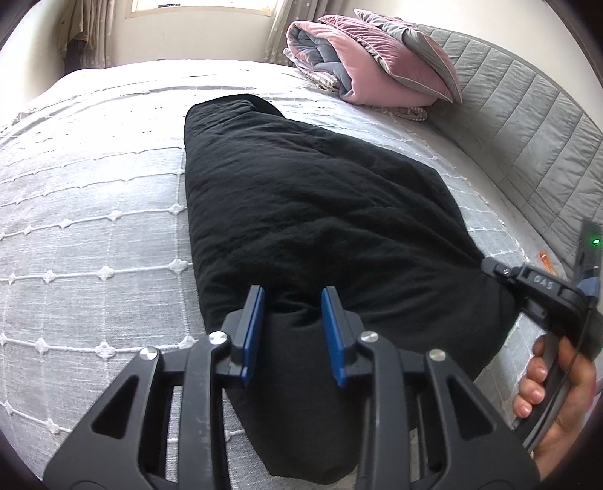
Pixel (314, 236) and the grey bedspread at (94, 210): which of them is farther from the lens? The grey bedspread at (94, 210).
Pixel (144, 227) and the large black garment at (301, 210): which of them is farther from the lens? Pixel (144, 227).
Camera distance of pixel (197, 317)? 15.4 centimetres.
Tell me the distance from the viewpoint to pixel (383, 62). 58.6 centimetres.
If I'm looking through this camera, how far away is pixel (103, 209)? 18.6 centimetres.
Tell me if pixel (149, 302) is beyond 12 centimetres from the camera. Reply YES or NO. YES.
